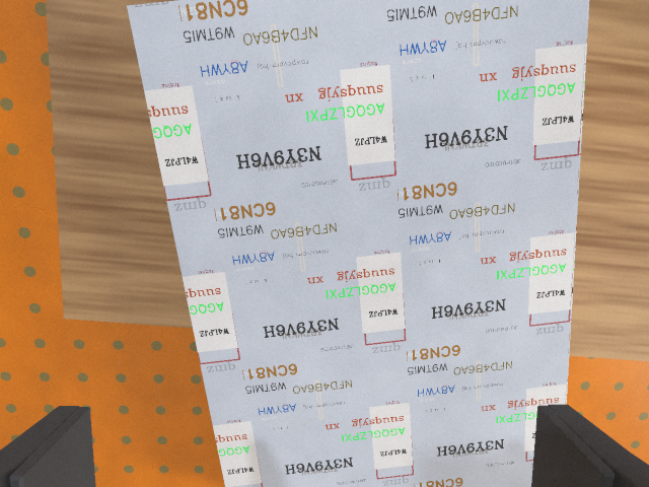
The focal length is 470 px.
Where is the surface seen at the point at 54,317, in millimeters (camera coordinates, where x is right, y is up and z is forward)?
(-120, -33, 208)

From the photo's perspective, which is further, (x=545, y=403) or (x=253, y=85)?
(x=545, y=403)

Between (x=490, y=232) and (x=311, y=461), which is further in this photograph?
(x=311, y=461)

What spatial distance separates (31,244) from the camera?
198mm

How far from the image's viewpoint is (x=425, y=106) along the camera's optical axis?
16.4 centimetres

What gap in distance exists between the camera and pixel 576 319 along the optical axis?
0.220m

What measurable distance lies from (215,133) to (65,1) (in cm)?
7.7

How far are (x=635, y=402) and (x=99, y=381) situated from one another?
263 millimetres

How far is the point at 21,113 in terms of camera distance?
0.600ft

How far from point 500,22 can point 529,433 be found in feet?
0.555

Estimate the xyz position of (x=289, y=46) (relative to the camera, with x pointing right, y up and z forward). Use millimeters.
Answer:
(-12, 66, 157)

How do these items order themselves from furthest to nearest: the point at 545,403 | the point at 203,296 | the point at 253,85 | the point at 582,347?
the point at 582,347
the point at 545,403
the point at 203,296
the point at 253,85

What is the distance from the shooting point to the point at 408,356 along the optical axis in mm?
193

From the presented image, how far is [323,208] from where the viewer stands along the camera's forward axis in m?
0.173

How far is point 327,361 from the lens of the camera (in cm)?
19.2

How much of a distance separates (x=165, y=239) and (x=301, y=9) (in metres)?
0.107

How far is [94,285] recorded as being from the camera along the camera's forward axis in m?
0.204
